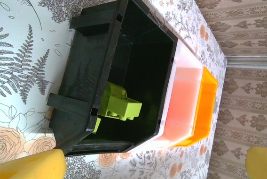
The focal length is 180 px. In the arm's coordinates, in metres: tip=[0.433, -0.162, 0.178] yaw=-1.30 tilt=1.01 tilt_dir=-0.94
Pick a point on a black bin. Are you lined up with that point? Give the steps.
Black bin: at (94, 70)
Spot straight below the gripper: (23, 112)
Error right in the image: about 0.040 m
Error up in the image: about 0.041 m
Image right, in the arm's axes = (cos(yaw), sin(yaw)) = (cos(-1.30), sin(-1.30)) = (0.267, -0.964)
Image up, in the arm's axes = (-sin(yaw), cos(yaw)) = (0.964, 0.267)
Move = error right * image right + error up * image up = 0.040 * (0.267, -0.964) + 0.041 * (0.964, 0.267) = (0.050, -0.028) m
New position = tip + move = (0.433, -0.162) + (0.050, -0.028) = (0.483, -0.190) m
Distance to move = sqrt(0.050^2 + (-0.028)^2) = 0.057 m
Lined up (within 0.02 m)? 0.057 >= 0.02, so no
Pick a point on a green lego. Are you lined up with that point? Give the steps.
Green lego: at (120, 106)
Spot straight below the gripper: (23, 112)
Error right in the image: about 0.088 m
Error up in the image: about -0.006 m (measured parallel to the ground, though from here the point appears above the landing spot)
Image right, in the arm's axes = (cos(yaw), sin(yaw)) = (cos(-1.30), sin(-1.30)) = (0.267, -0.964)
Image up, in the arm's axes = (-sin(yaw), cos(yaw)) = (0.964, 0.267)
Move = error right * image right + error up * image up = 0.088 * (0.267, -0.964) + (-0.006) * (0.964, 0.267) = (0.018, -0.086) m
New position = tip + move = (0.433, -0.162) + (0.018, -0.086) = (0.451, -0.248) m
Distance to move = sqrt(0.018^2 + (-0.086)^2) = 0.088 m
Lined up (within 0.02 m)? 0.088 >= 0.02, so no
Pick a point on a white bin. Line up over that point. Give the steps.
White bin: at (186, 98)
Spot straight below the gripper: (23, 112)
Error right in the image: about 0.257 m
Error up in the image: about -0.025 m (measured parallel to the ground, though from here the point appears above the landing spot)
Image right, in the arm's axes = (cos(yaw), sin(yaw)) = (cos(-1.30), sin(-1.30)) = (0.267, -0.964)
Image up, in the arm's axes = (-sin(yaw), cos(yaw)) = (0.964, 0.267)
Move = error right * image right + error up * image up = 0.257 * (0.267, -0.964) + (-0.025) * (0.964, 0.267) = (0.045, -0.254) m
New position = tip + move = (0.433, -0.162) + (0.045, -0.254) = (0.478, -0.416) m
Distance to move = sqrt(0.045^2 + (-0.254)^2) = 0.258 m
Lined up already (within 0.02 m)? 0.258 >= 0.02, so no
